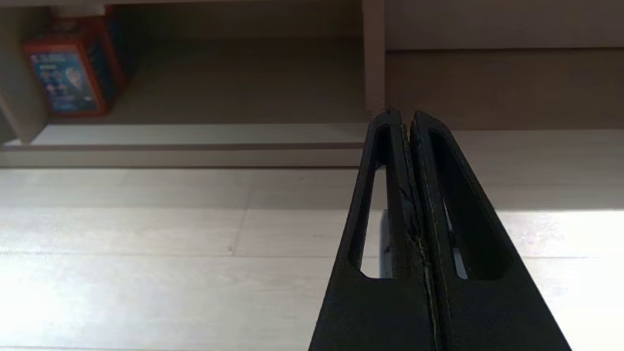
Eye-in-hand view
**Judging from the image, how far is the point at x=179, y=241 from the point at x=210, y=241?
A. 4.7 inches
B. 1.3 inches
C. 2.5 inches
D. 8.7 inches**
C. 2.5 inches

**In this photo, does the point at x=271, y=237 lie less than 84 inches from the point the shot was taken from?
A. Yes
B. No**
A. Yes

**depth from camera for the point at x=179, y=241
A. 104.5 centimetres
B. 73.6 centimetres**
A. 104.5 centimetres

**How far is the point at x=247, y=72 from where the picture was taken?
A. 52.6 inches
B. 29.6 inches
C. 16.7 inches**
A. 52.6 inches

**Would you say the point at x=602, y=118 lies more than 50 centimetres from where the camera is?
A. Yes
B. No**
A. Yes

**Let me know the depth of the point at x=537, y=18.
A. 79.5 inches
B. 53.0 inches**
B. 53.0 inches

